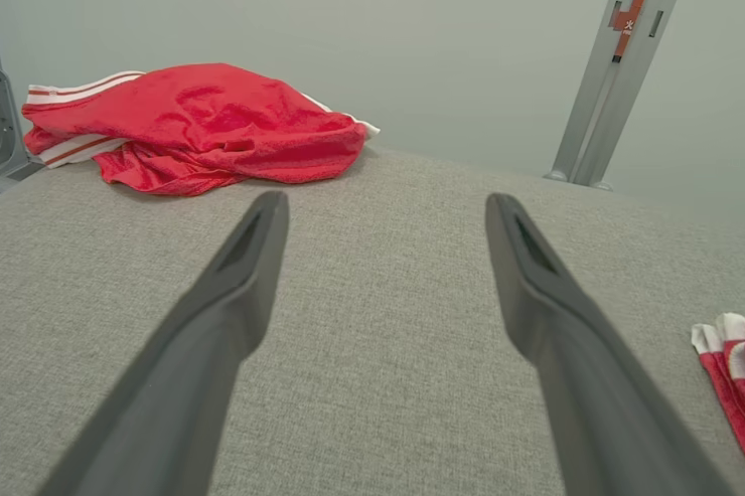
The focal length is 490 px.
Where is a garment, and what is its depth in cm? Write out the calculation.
Position in the image: (185, 129)
Opposite edges: (27, 148), (341, 113)
Size in pixels = √((341 - 27)² + (148 - 113)²) = 316 px
True size ≈ 26.1 cm
Depth = focal length · true size / size in pixels = 490 · 26.1 / 316 = 40.5 cm
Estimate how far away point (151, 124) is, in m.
0.385
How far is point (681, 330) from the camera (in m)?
0.290
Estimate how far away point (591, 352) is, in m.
0.070
